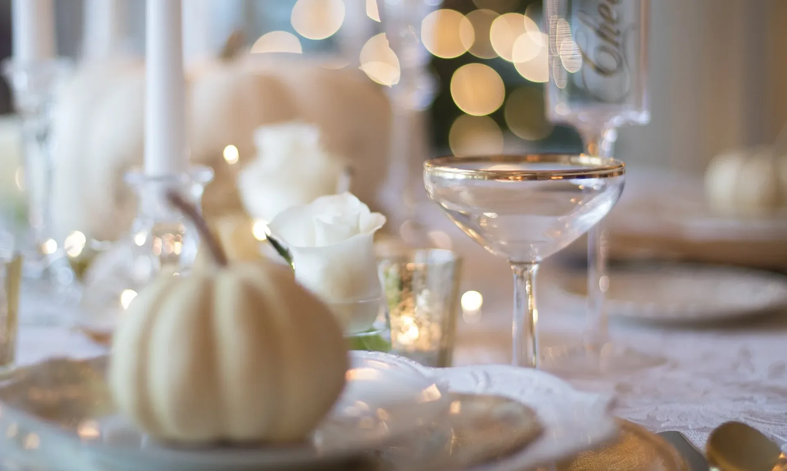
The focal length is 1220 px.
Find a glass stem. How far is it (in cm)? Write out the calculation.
Pixel: (597, 250)
Edge pixels: (596, 345), (603, 126)
Size in pixels = sqrt((603 - 596)**2 + (345 - 126)**2) = 219 px
Real size ~ 13.2 cm
Distance from the camera = focal length * real size / size in pixels = 1220 * 13.2 / 219 = 73.5 cm
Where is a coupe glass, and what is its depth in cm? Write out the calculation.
Pixel: (524, 214)
Edge pixels: (522, 156), (531, 365)
Size in pixels = sqrt((531 - 522)**2 + (365 - 156)**2) = 209 px
Real size ~ 9.7 cm
Distance from the camera = focal length * real size / size in pixels = 1220 * 9.7 / 209 = 56.6 cm
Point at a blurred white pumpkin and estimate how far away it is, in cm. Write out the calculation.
Pixel: (210, 125)
Edge pixels: (54, 156), (387, 101)
Size in pixels = sqrt((387 - 54)**2 + (156 - 101)**2) = 338 px
Real size ~ 27.9 cm
Distance from the camera = focal length * real size / size in pixels = 1220 * 27.9 / 338 = 100.7 cm
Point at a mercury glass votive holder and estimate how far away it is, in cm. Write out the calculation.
Pixel: (422, 302)
Edge pixels: (417, 250), (428, 365)
Size in pixels = sqrt((428 - 417)**2 + (365 - 250)**2) = 116 px
Real size ~ 6.2 cm
Distance from the camera = focal length * real size / size in pixels = 1220 * 6.2 / 116 = 65.2 cm
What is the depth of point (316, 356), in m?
0.456
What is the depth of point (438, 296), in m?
0.655
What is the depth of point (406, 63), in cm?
100.7
